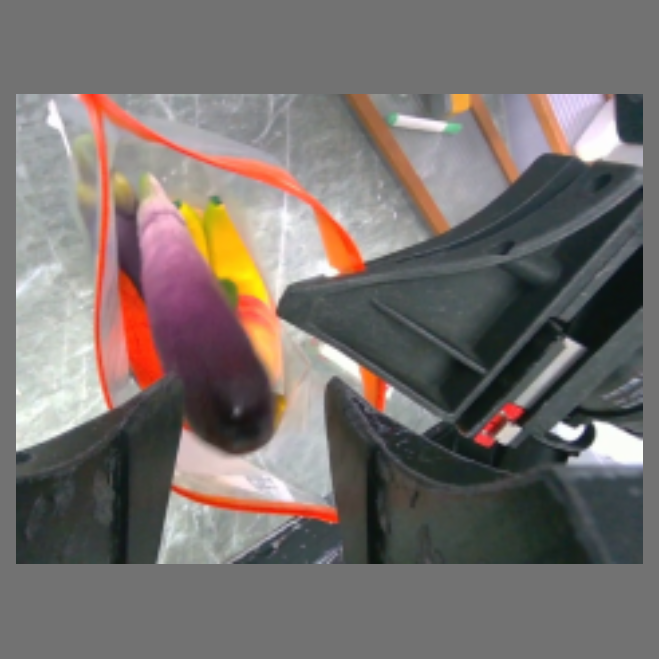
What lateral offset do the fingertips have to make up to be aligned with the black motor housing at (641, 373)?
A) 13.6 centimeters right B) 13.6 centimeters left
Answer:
A
